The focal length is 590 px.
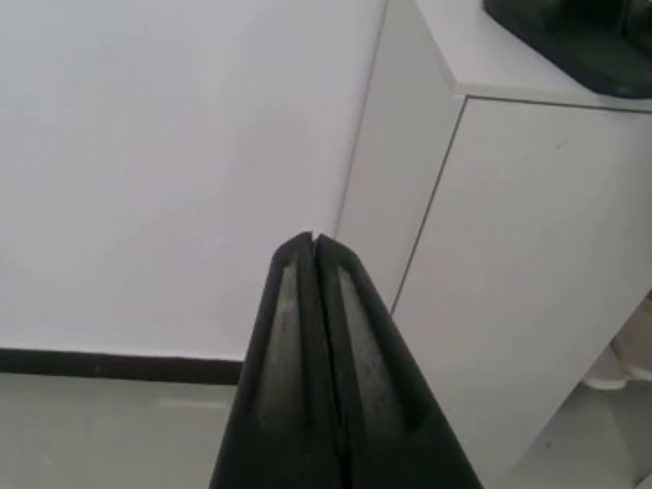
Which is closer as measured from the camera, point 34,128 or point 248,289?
point 34,128

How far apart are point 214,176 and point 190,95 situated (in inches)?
5.30

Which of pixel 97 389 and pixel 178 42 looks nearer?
pixel 178 42

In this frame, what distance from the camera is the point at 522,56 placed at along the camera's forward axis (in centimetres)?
54.6

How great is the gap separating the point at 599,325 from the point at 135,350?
0.838 meters

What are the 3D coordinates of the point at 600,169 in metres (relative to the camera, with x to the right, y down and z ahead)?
(0.244, -0.067, 0.557)

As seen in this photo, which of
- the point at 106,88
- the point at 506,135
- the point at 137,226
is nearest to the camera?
the point at 506,135

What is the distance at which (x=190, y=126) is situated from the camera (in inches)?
33.02

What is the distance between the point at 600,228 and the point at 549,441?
640 millimetres

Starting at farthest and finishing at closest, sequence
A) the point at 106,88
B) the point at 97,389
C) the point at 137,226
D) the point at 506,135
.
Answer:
the point at 97,389 > the point at 137,226 > the point at 106,88 > the point at 506,135

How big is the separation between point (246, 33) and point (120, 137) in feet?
0.787

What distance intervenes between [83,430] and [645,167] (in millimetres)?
1038

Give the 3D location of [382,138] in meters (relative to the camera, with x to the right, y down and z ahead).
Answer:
(0.064, -0.126, 0.720)

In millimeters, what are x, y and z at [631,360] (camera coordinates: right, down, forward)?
(466, 180, 943)

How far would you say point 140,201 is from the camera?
917mm

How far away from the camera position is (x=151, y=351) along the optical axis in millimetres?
1159

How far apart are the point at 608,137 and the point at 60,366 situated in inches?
41.78

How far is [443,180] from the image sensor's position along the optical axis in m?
0.536

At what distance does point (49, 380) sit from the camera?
1.162 m

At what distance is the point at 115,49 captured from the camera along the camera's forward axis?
0.758 meters

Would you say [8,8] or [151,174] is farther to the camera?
[151,174]

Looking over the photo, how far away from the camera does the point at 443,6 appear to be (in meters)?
0.618

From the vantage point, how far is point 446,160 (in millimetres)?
524
